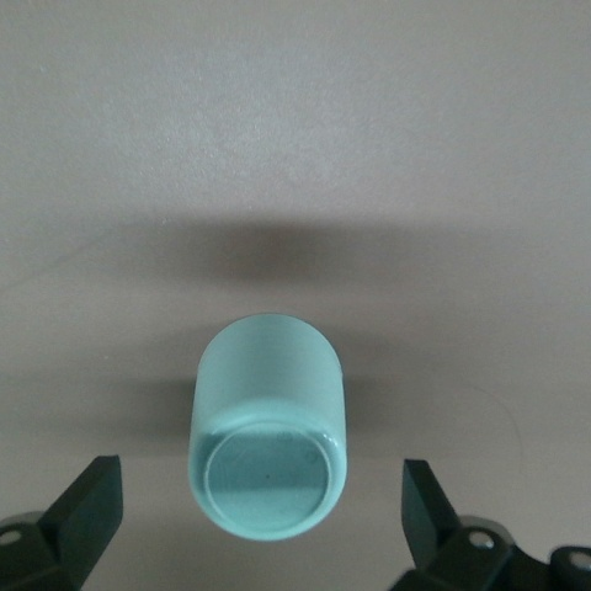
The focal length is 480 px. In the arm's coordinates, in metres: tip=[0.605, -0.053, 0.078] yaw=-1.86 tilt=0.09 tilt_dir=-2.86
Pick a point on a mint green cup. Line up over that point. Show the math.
Mint green cup: pixel (266, 443)
Spot straight below the gripper: (267, 469)
Gap right in the picture ≈ 0.000 m
Gap up in the picture ≈ 0.010 m
Picture right, in the arm's axes = (cos(yaw), sin(yaw)) = (cos(-1.86), sin(-1.86)) = (-0.285, -0.958)
Picture up, in the arm's axes = (-sin(yaw), cos(yaw)) = (0.958, -0.285)
Move = gap right · picture right + gap up · picture up = 0.000 · (-0.285, -0.958) + 0.010 · (0.958, -0.285) = (0.010, -0.003) m
New position = tip + move = (0.605, -0.053) + (0.010, -0.003) = (0.615, -0.056) m
Length of the move = √(0.010² + (-0.003)²) = 0.010 m
Already lined up (within 0.02 m)? 0.010 < 0.02, so yes
